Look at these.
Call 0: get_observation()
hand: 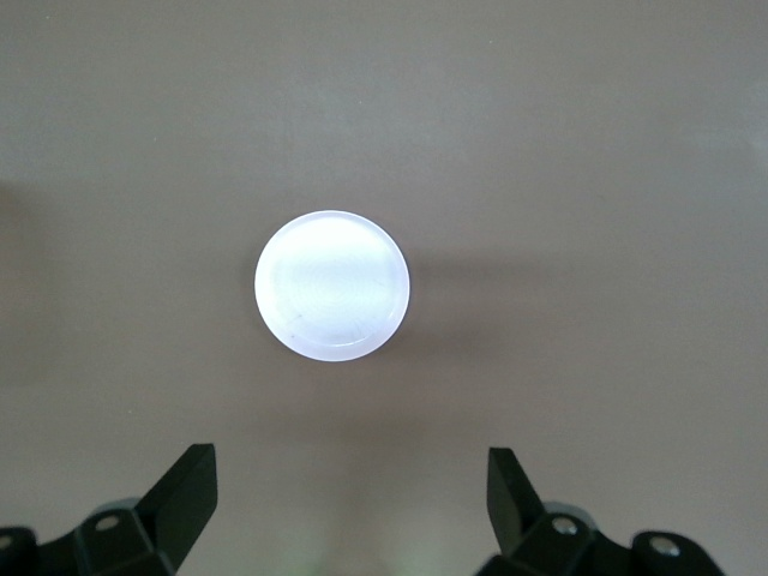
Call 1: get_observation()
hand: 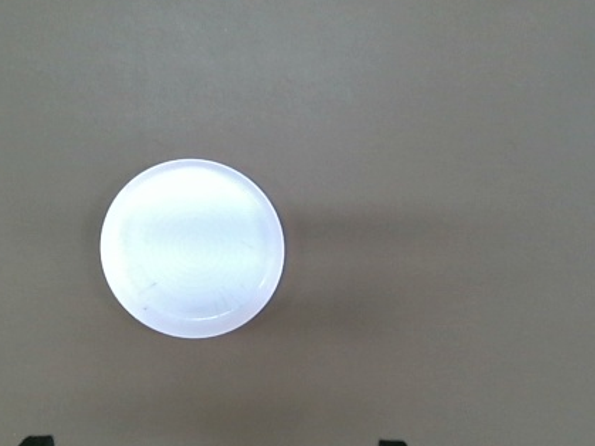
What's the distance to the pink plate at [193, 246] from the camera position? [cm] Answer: 56.6 cm
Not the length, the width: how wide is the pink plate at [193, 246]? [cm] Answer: 18.5 cm
